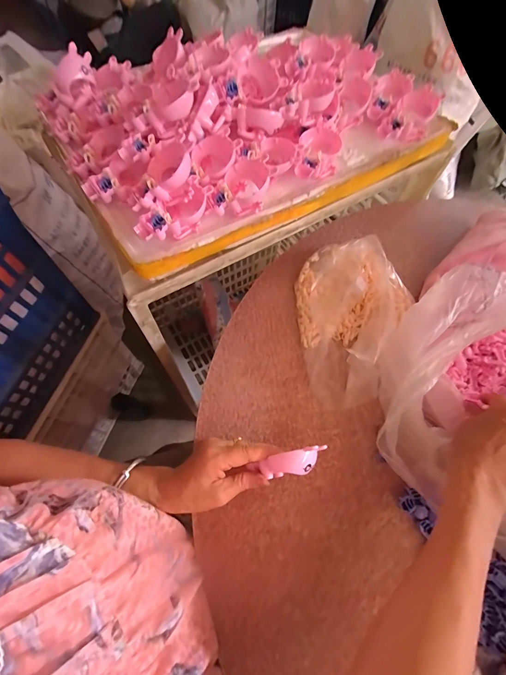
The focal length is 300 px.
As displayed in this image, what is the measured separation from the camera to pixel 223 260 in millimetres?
408

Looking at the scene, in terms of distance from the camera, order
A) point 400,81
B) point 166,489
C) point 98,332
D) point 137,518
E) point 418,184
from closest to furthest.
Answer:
point 137,518 < point 166,489 < point 400,81 < point 418,184 < point 98,332

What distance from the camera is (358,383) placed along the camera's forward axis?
0.42 meters

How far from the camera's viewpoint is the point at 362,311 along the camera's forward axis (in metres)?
0.47

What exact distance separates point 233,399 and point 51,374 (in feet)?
1.80

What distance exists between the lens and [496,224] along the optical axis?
48.4 centimetres

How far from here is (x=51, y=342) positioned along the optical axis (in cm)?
70.5

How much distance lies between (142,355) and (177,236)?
0.96 m

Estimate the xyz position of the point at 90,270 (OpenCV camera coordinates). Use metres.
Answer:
(-0.587, -0.241, 1.081)

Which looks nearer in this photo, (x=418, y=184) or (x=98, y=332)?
(x=418, y=184)

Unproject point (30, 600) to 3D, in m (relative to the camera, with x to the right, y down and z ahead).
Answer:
(-0.128, 0.151, 0.172)

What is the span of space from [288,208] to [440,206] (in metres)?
0.39

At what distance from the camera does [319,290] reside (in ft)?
1.59

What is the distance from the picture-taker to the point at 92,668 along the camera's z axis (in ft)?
0.56

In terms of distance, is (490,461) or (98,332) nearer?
(490,461)

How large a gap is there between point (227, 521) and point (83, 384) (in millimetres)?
672

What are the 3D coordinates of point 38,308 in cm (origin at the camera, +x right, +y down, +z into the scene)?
(-44.7, -6.1, 62.3)

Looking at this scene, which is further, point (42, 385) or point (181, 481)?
point (42, 385)

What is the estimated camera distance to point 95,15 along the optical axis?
1500 mm

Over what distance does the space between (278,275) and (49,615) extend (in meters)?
0.46

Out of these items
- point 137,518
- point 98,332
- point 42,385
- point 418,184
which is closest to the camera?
point 137,518

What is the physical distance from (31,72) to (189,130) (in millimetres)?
1022

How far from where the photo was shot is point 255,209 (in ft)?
1.29
